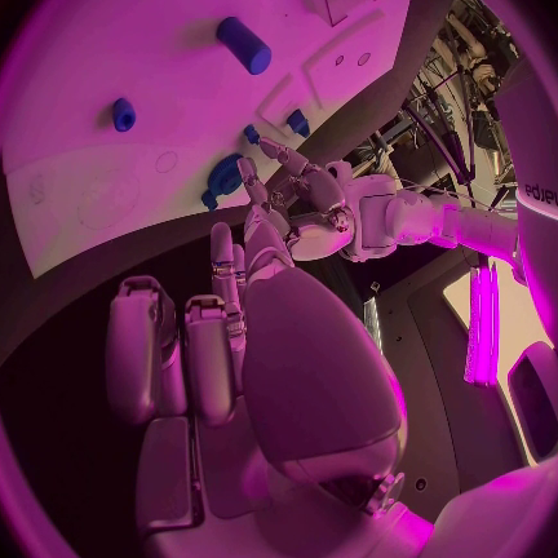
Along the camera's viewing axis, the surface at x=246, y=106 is 0.15 m out.
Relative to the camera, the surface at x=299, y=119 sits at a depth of 0.19 m.
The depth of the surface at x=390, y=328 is 2.09 m.
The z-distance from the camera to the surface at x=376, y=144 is 1.13 m.
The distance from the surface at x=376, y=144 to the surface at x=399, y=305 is 1.94 m.
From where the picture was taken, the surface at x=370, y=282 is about 2.73 m away.
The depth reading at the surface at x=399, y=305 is 2.24 m.
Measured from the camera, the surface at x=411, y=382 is 1.44 m away.
